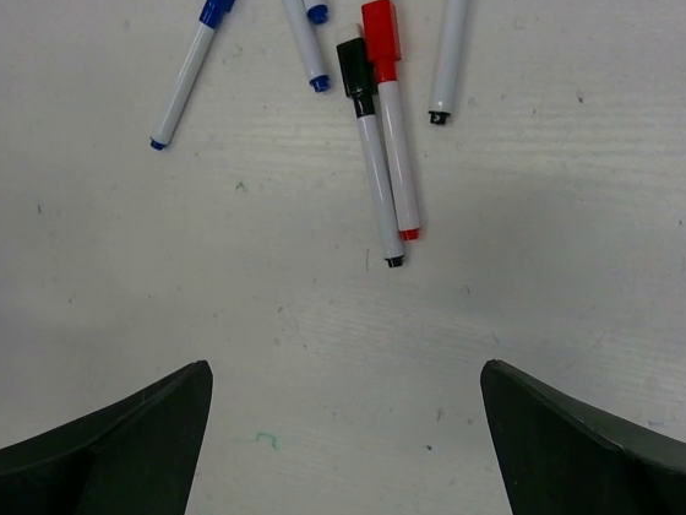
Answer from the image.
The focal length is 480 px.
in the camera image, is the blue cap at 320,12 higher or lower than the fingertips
The blue cap at 320,12 is higher in the camera image.
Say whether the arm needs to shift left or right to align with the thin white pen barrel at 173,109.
For the thin white pen barrel at 173,109, it's left.
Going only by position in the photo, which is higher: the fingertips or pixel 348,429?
In the photo, the fingertips appear higher than pixel 348,429.
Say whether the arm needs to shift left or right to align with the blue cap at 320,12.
For the blue cap at 320,12, it's left.
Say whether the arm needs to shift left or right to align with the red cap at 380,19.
For the red cap at 380,19, it's right.
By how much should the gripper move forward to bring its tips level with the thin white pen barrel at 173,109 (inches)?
6.4 in more.
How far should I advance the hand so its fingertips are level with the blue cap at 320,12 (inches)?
That'd be 6.3 in.
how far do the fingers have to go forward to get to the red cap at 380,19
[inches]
The red cap at 380,19 is 5.6 in ahead.
